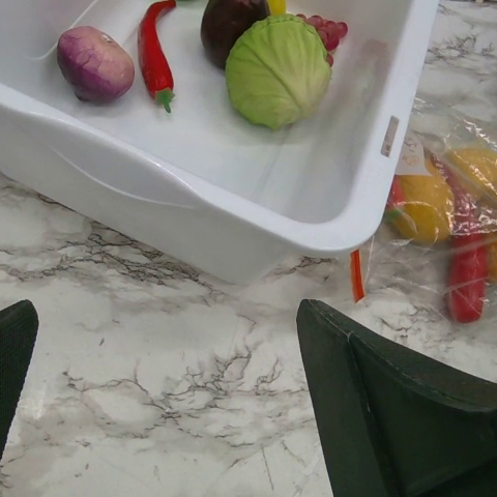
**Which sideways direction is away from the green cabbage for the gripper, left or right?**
left

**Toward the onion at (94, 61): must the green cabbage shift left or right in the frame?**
left

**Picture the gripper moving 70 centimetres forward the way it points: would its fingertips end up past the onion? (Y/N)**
Y

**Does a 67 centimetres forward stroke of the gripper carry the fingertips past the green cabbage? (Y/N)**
Y

